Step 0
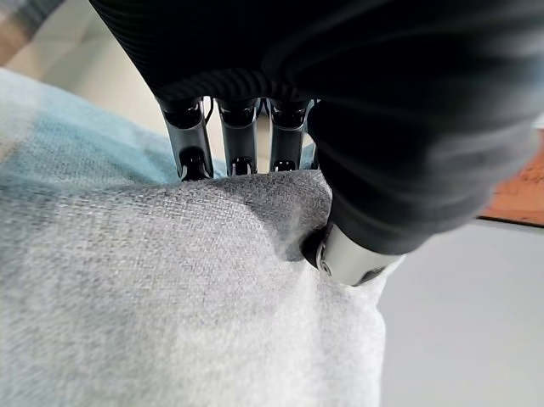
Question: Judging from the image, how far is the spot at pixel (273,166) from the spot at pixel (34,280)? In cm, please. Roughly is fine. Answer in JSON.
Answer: {"value_cm": 12}

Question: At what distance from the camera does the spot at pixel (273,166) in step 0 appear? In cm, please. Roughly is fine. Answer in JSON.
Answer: {"value_cm": 17}

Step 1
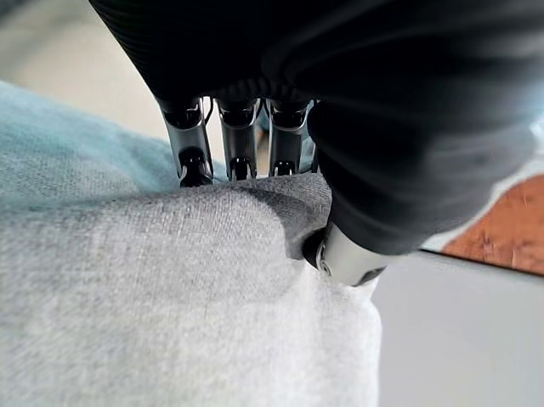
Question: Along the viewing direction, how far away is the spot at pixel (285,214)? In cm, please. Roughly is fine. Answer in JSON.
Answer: {"value_cm": 11}

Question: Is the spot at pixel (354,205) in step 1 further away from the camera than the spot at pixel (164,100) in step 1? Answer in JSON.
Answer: {"value": false}

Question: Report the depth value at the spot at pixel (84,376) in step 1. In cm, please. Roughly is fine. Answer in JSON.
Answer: {"value_cm": 9}

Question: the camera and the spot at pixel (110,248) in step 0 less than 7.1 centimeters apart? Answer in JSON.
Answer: {"value": false}

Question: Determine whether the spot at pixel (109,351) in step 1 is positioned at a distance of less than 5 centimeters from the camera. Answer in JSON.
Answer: {"value": false}

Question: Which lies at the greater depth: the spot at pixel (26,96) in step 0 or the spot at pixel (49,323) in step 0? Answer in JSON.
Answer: {"value": "spot at pixel (26,96) in step 0"}

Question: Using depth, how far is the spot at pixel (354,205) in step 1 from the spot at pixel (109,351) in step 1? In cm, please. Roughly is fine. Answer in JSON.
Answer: {"value_cm": 10}

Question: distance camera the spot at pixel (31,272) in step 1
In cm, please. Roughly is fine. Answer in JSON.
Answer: {"value_cm": 9}

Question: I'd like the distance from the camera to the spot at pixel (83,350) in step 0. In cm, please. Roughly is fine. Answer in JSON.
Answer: {"value_cm": 9}

